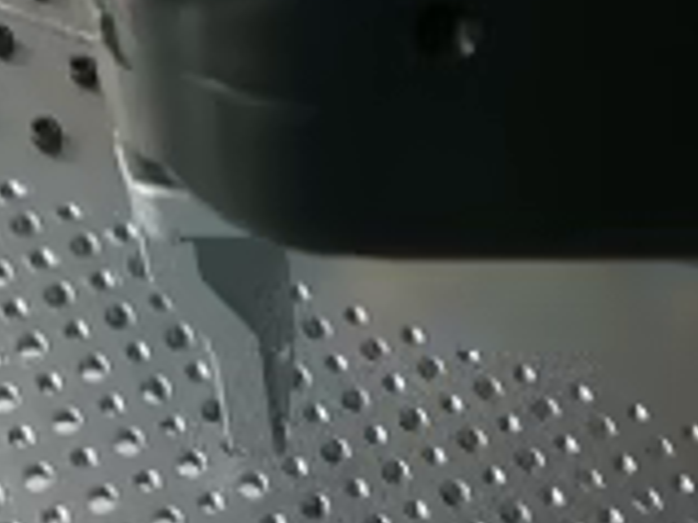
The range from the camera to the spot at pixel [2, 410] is 40.6 cm.
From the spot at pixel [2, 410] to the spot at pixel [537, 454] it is 16.7 cm.
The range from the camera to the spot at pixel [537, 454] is 42.4 cm.
